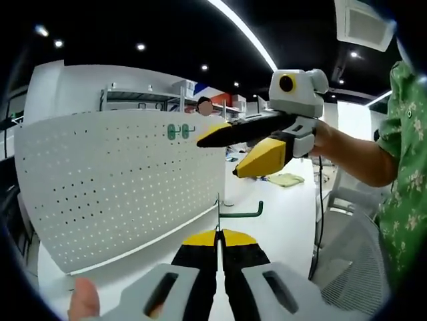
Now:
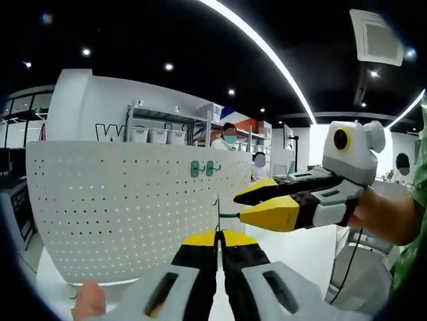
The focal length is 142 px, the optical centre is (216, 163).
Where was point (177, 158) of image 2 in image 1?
[154, 123]
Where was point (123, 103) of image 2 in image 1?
[96, 89]
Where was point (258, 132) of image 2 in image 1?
[232, 105]
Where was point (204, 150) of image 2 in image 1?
[178, 115]
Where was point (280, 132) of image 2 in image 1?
[254, 105]
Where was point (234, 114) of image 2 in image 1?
[207, 89]
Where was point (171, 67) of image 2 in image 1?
[143, 47]
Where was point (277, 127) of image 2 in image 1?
[251, 101]
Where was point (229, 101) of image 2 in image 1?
[203, 76]
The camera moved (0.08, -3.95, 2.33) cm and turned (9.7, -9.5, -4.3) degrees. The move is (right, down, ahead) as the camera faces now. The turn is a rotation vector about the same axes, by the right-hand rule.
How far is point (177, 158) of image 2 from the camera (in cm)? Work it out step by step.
Match in image 1: (154, 123)
Lens distortion: too large to triangulate
Depth ≈ 33.3 cm
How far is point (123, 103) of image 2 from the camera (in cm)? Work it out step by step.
Match in image 1: (96, 89)
Lens distortion: too large to triangulate
Depth ≈ 203.0 cm
